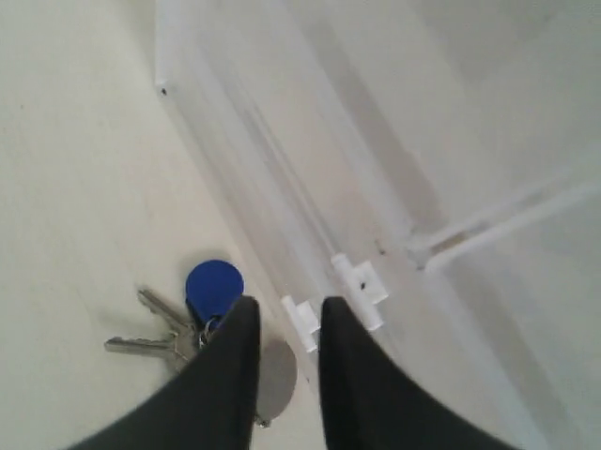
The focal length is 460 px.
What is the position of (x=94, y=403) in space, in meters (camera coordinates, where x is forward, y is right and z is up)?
(0.219, -0.096, -0.093)

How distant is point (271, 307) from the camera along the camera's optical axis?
0.258 metres

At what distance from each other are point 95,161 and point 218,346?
20.5cm

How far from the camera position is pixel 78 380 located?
8.68 inches

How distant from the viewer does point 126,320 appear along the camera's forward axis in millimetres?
236

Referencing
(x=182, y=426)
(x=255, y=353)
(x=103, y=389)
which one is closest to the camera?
(x=182, y=426)

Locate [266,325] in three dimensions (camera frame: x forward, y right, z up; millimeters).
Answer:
(252, -18, -66)

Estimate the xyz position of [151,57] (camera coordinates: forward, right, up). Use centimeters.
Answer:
(29.7, -9.4, 9.4)

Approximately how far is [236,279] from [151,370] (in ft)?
0.199

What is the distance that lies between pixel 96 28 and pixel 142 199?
0.393 feet

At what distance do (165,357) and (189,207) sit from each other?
3.23 inches

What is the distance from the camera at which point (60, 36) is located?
0.934 ft

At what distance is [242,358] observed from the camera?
0.279 feet

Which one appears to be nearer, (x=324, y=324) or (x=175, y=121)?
(x=324, y=324)

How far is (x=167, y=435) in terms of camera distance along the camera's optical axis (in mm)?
61

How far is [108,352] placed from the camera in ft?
0.749

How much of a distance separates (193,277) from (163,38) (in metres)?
0.135

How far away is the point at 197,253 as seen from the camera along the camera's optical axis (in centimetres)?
25.8

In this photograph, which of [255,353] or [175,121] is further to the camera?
[175,121]

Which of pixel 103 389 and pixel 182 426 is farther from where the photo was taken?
pixel 103 389

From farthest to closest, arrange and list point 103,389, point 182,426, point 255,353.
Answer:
point 103,389, point 255,353, point 182,426

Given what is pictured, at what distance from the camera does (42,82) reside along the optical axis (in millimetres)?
270

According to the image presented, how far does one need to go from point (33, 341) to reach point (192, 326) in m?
0.073
